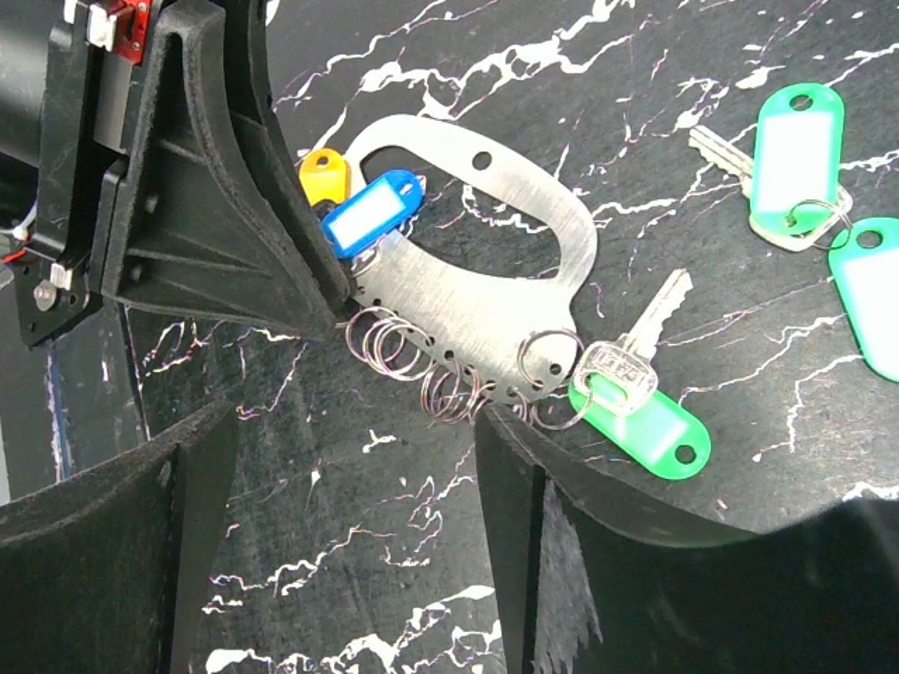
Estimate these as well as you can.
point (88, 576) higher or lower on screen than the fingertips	Lower
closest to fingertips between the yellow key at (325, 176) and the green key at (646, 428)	The green key
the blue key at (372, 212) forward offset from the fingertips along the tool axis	12.1 centimeters
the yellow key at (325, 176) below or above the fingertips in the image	Above
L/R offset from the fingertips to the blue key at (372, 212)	0.5 centimeters right
